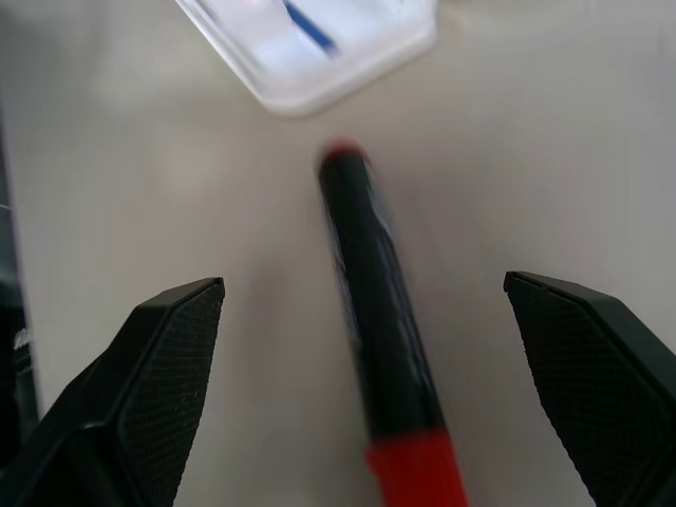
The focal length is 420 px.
Question: Say whether pixel column 603, row 364 sits closer to the lens than pixel column 421, row 465 does. (Y/N)
Answer: Y

Question: Please compute the straight-line distance between pixel column 145, row 418 and pixel column 374, row 162. Round it.
Answer: 5 in

Question: What's the range from the camera to pixel column 577, row 333? Round it.
Answer: 3 in

Question: Pixel column 421, row 465 is how far from pixel column 577, row 333? Round it.
Answer: 2 in

Question: Work out which of pixel column 394, row 91 and pixel column 145, row 418 is closer to the camera.
Answer: pixel column 145, row 418

Question: Please compute the straight-line distance between pixel column 603, row 364 and pixel column 148, row 488. Round it.
Answer: 3 in

